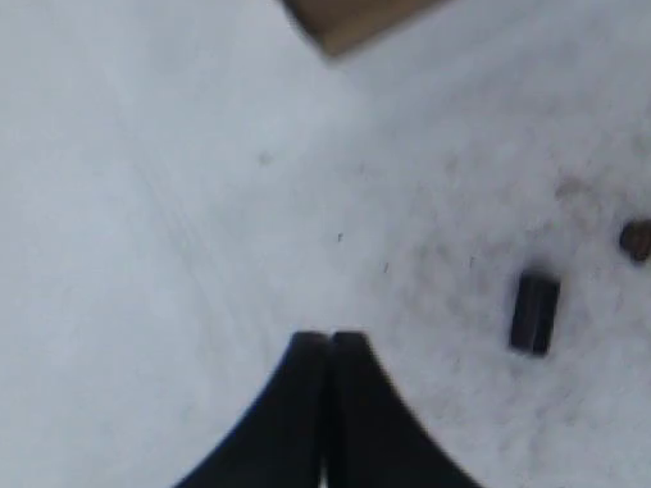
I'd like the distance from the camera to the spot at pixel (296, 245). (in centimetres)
31.9cm
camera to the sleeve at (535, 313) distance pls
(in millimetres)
295mm
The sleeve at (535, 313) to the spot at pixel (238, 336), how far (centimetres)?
14.3cm
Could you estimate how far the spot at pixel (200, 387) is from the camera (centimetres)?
32.7cm
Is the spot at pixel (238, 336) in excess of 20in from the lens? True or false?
false
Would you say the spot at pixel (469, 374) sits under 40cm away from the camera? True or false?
true
